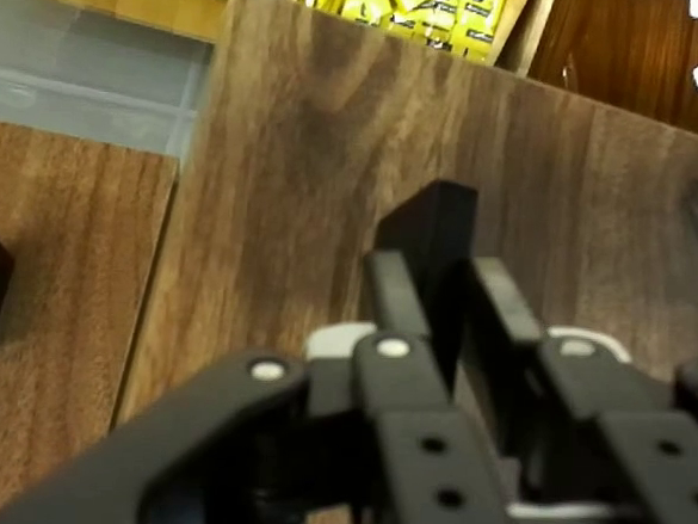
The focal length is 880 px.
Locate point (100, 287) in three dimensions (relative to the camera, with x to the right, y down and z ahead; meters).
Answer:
(-0.082, 0.008, 0.284)

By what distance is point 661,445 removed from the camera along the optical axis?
0.335 feet

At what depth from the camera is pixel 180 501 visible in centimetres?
9.9

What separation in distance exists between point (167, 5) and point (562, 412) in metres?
0.579

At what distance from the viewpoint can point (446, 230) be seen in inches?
6.83

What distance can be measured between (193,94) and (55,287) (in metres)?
0.447

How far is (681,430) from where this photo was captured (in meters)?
0.106

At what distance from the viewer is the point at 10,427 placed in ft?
0.884

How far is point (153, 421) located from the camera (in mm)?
108

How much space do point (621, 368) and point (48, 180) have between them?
0.732 feet

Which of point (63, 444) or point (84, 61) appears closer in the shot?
point (63, 444)

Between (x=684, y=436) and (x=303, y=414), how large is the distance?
0.154 ft

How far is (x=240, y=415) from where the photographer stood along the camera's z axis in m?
0.110

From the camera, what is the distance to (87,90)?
701mm

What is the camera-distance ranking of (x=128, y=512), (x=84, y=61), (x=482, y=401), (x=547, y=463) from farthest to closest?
(x=84, y=61)
(x=482, y=401)
(x=547, y=463)
(x=128, y=512)

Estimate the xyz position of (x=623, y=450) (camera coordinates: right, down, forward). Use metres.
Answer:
(0.030, 0.021, 0.101)

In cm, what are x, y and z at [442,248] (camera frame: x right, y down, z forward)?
(1.8, -0.3, 17.2)

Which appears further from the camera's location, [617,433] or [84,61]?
[84,61]

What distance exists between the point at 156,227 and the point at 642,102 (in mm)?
465

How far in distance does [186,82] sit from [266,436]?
0.631m

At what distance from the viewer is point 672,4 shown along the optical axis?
1.993ft

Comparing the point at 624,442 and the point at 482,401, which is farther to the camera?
the point at 482,401

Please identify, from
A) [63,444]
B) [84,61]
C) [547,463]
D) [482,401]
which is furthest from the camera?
[84,61]
